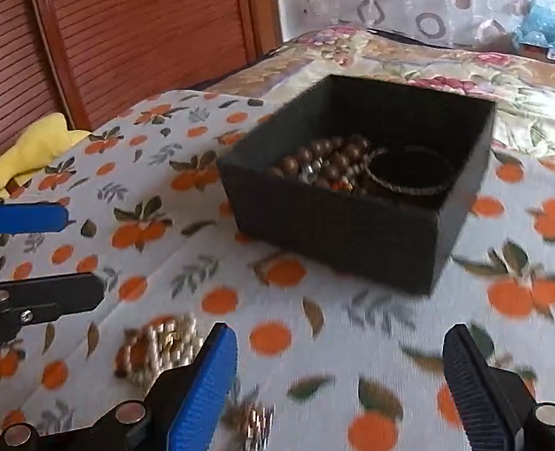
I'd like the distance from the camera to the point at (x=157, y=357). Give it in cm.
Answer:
That's 19.1 centimetres.
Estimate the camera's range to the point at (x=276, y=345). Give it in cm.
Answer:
That's 19.6 centimetres.
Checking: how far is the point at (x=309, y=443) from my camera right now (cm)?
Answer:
Roughly 15.5 centimetres from the viewpoint.
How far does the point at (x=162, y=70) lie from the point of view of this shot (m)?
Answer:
About 1.085 metres.
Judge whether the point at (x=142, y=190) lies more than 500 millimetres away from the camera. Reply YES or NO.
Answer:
NO
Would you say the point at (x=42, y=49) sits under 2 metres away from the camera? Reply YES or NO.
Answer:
YES
